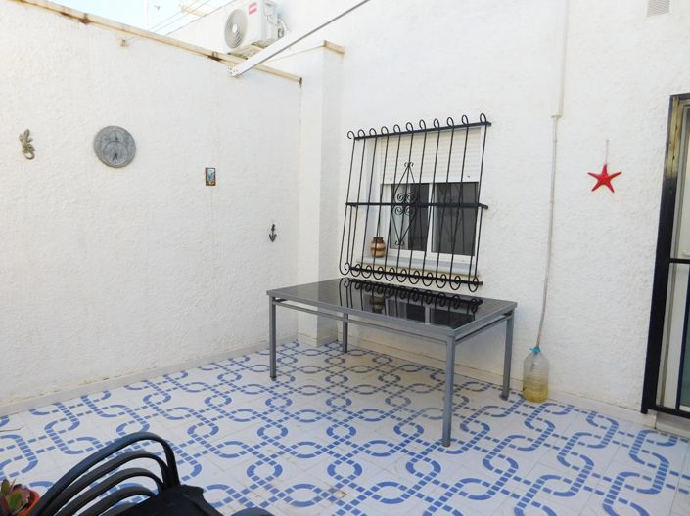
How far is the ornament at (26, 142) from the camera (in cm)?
301.4
